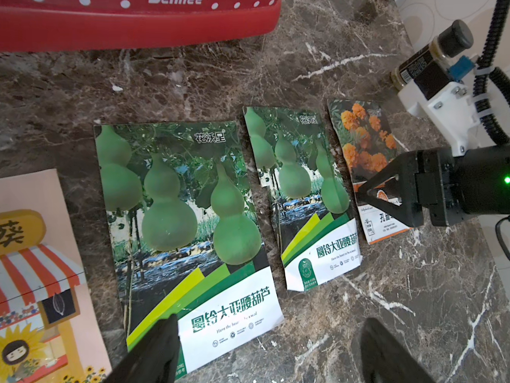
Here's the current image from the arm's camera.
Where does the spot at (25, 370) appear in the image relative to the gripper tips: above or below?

below

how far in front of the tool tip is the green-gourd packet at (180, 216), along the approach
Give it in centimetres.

11.0

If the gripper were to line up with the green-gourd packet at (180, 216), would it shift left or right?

left

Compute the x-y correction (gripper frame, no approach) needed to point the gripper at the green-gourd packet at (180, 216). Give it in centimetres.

left: 6.7, down: 2.3

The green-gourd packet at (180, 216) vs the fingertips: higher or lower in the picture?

higher

